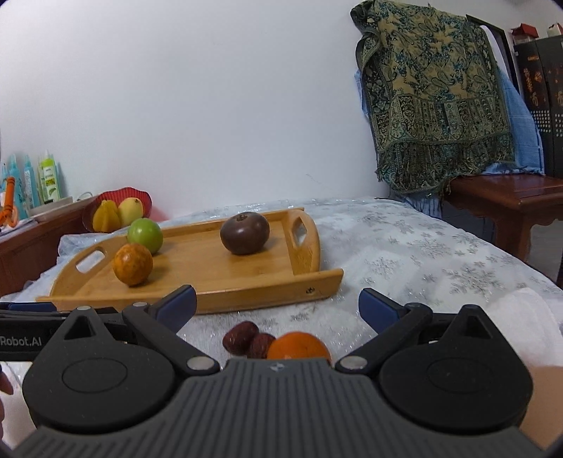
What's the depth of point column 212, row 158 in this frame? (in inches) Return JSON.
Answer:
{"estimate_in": 30.5}
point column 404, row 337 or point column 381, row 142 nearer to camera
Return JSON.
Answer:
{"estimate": "point column 404, row 337"}
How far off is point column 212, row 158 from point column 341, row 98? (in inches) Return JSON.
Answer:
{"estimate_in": 17.5}
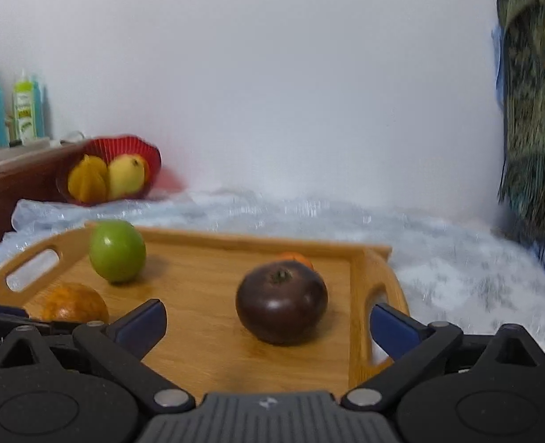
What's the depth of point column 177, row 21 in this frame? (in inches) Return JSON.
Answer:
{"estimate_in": 23.9}
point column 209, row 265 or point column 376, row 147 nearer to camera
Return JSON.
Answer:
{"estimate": "point column 209, row 265"}
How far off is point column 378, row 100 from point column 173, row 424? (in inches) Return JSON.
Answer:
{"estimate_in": 25.6}
